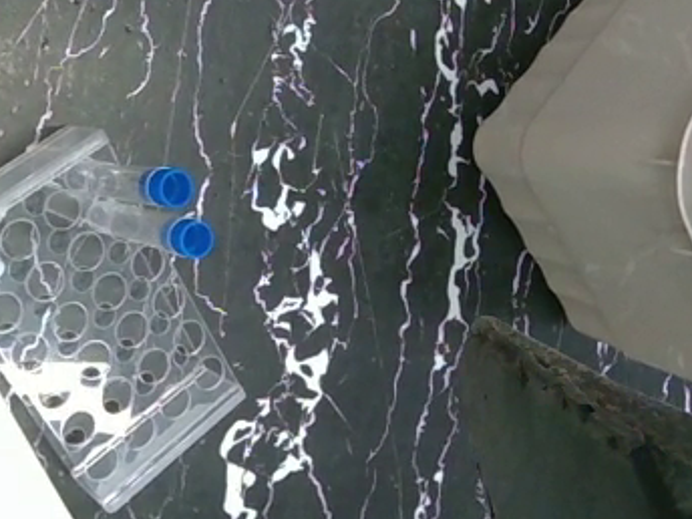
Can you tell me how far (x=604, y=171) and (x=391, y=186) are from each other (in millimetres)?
102

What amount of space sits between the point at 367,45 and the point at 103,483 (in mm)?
238

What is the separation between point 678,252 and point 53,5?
0.287 metres

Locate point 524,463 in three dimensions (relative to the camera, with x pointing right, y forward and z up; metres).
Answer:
(0.024, 0.126, -0.028)

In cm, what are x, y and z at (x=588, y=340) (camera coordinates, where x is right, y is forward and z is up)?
(15.1, 58.6, -5.1)

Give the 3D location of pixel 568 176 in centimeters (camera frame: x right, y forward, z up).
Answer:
(10.3, 43.2, 4.0)

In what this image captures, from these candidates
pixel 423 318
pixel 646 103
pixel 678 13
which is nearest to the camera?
pixel 646 103

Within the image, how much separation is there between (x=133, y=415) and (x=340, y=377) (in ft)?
0.420

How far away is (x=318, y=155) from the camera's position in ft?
1.373

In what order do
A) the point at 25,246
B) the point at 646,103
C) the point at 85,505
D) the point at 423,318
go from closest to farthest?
the point at 25,246 → the point at 85,505 → the point at 646,103 → the point at 423,318

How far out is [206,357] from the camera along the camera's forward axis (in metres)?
0.381

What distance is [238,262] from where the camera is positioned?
400 millimetres

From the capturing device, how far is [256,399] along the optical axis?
0.422 meters

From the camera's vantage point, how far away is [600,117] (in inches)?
16.56

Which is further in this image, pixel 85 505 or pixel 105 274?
pixel 85 505

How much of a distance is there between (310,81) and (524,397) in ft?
0.995

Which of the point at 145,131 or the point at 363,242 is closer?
the point at 145,131

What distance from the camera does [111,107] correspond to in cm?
34.5

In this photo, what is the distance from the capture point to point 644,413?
106 mm

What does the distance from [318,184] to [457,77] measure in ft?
0.347

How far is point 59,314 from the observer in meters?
0.333

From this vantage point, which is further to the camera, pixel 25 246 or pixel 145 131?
pixel 145 131

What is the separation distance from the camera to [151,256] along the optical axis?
0.354 m
